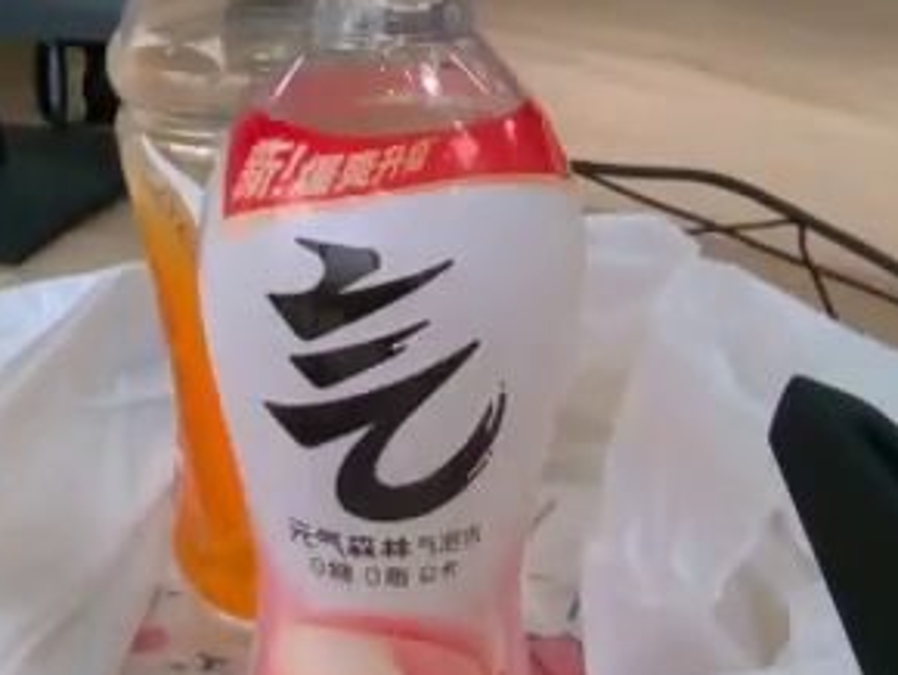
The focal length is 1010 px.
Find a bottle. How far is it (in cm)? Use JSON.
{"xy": [397, 236], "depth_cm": 13.3}
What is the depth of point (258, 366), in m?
0.150
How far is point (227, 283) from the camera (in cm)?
14.6
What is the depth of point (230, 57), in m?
0.191
